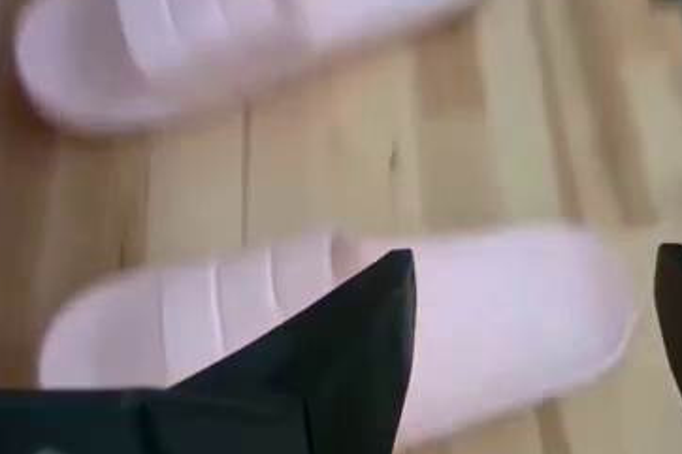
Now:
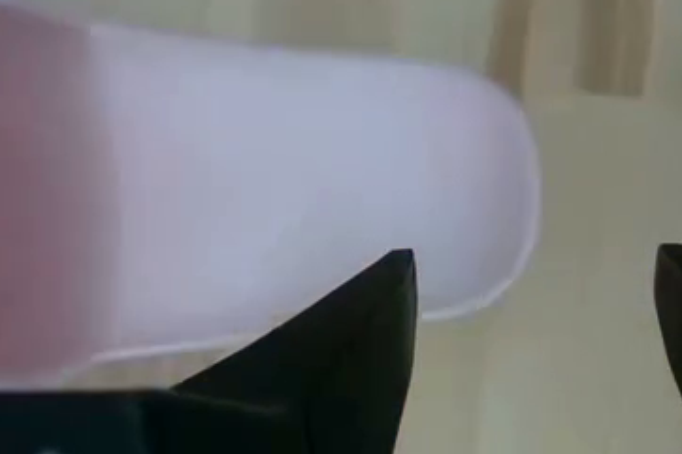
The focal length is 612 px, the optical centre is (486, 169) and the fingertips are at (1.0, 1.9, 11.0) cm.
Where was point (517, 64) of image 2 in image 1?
[580, 219]
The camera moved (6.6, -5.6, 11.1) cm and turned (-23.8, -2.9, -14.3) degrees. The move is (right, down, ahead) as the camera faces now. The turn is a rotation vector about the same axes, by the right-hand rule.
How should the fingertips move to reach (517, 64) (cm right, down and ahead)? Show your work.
Same point in image 1: (580, 219)
Lens distortion: small
With the camera's turn undone = (580, 219) rotated by (23.8, 2.9, 14.3) degrees = (634, -13)
Disparity in x = 634 - 517 = 117 px
Pixels from centre = 634 - 486 = 148 px
Depth = (focal length * move right - pixels from centre * move ahead) / disparity = (612 * 6.6 - 148 * 11.1) / 117 = (4039.2 - 1642.8) / 117 = 2396.4 / 117 = 20.5 cm
Right of the camera = (x - centre x) * depth / focal length = (517 - 486) * 20.5 / 612 = 1.0 cm
Down from the camera = (y - centre y) * depth / focal length = (64 - 169) * 20.5 / 612 = -3.5 cm
Offset = (right, down, depth) - fingertips = (1.0, -3.5, 20.5) - (1.0, 1.9, 11.0) = (0.0, -5.4, 9.5) cm
Between the fingers? no
